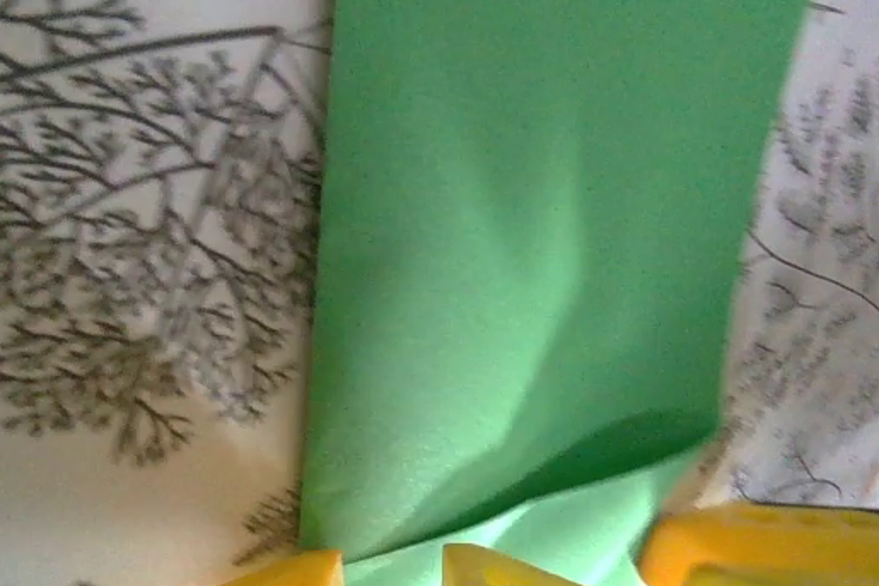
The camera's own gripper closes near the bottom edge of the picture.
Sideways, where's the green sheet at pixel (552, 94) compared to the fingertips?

Should be 2.1 cm to the right.

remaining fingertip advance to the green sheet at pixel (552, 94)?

2.4 cm in the pointing direction.

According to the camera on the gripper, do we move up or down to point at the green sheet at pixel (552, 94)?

Up, in the image.

